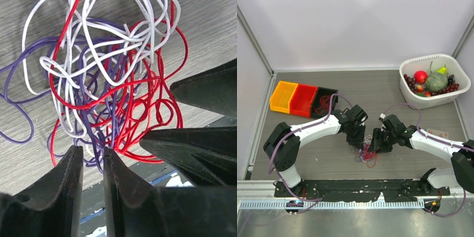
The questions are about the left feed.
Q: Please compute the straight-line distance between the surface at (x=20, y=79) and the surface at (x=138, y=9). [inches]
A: Around 4 in.
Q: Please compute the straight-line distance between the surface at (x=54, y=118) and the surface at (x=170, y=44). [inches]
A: Around 4 in.
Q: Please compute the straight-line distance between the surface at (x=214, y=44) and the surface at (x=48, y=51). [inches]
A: Around 6 in.
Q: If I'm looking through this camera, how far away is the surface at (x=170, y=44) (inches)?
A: Roughly 8 in.
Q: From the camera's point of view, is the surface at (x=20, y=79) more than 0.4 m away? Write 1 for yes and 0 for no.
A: 0
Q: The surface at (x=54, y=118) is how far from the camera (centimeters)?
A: Maybe 20 cm.
